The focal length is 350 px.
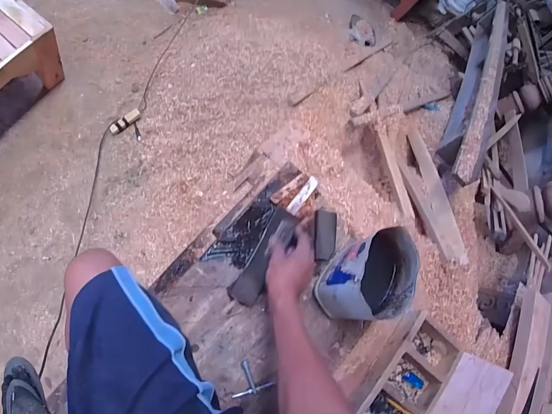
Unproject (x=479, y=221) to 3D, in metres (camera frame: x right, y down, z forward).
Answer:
(0.960, 0.060, 1.449)

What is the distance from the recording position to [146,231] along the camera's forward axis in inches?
51.46

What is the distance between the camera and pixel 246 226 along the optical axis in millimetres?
695

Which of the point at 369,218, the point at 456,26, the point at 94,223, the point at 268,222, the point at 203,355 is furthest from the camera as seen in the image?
the point at 456,26

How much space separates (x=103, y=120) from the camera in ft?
4.537

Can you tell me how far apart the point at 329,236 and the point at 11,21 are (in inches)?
54.14

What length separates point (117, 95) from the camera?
56.27 inches

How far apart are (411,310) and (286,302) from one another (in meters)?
0.363

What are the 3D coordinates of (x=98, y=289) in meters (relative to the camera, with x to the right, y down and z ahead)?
(-0.281, 0.132, 0.500)

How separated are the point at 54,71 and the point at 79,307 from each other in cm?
129.1

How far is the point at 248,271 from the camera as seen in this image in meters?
0.660

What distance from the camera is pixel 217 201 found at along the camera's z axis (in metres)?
1.283

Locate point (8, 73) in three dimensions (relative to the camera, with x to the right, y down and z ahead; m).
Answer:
(-0.989, -0.528, 0.981)

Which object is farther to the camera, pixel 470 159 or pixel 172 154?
pixel 172 154

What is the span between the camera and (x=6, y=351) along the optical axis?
3.261 feet

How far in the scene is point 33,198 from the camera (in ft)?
3.951

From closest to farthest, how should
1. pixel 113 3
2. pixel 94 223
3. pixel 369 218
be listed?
1. pixel 369 218
2. pixel 94 223
3. pixel 113 3

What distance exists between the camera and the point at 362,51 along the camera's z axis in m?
1.639

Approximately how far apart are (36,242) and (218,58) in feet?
3.550

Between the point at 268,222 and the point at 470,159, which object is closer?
the point at 268,222

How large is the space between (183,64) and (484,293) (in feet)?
5.438

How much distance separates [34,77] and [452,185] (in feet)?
5.921
